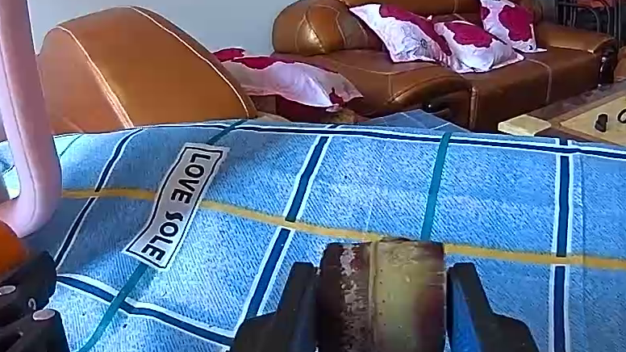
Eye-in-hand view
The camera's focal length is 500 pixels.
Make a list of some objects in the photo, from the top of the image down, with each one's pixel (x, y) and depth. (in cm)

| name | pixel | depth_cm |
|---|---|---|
| pink and white pillow | [407, 36] | 218.7 |
| pink and white pillow | [473, 48] | 240.9 |
| brown leather sofa | [114, 69] | 94.4 |
| pink and white pillow | [304, 84] | 137.9 |

